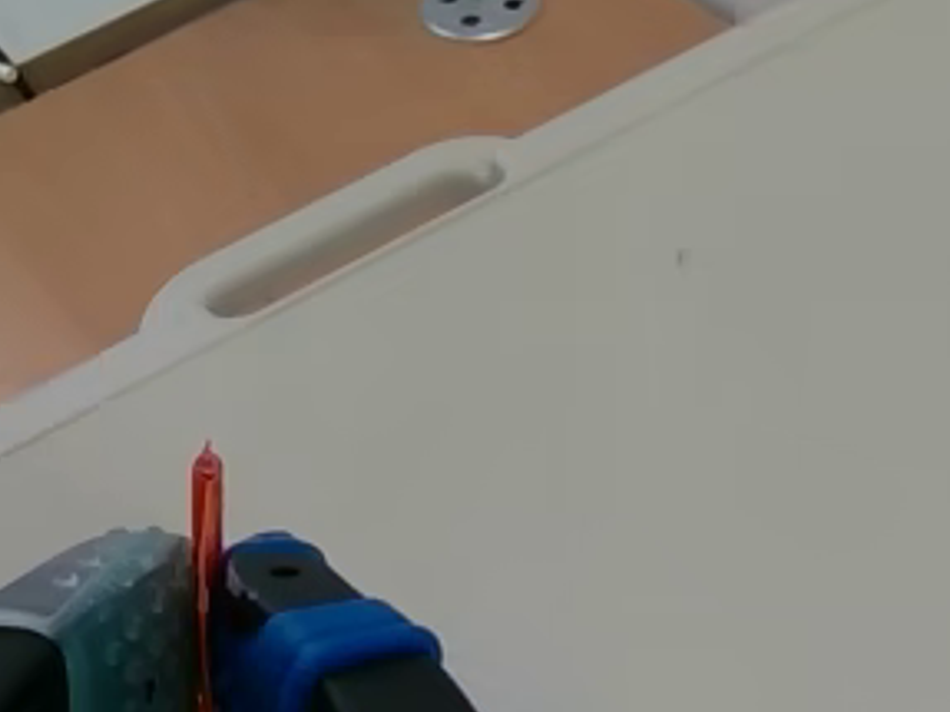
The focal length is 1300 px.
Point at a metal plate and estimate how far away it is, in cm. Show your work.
Pixel: (468, 11)
Endpoints: (422, 8), (537, 8)
Apparent size = 537 - 422 = 115 px
Physical size: about 7.4 cm
Distance = focal length * physical size / apparent size = 1300 * 7.4 / 115 = 83.7 cm
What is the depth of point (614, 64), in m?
0.780
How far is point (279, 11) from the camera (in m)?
0.853
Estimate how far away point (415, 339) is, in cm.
37.6
